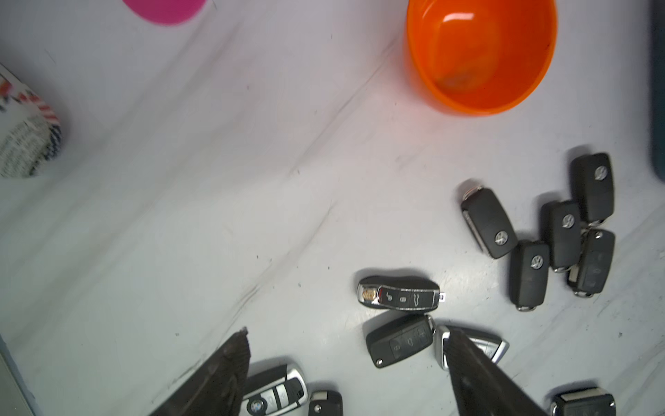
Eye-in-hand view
Of the two, the chrome-and-black car key at column 587, row 276 and the orange bowl, which one is farther back? -> the chrome-and-black car key
Width of the grey-and-black plastic car key at column 483, row 213 please. In inches, please. -> 1.4 inches
Report the longest visible dimension of the grey-and-black plastic car key at column 483, row 213. In inches, please. -> 2.6 inches
Depth reading at the grey-and-black plastic car key at column 483, row 213 (inches)? -> 8.6 inches
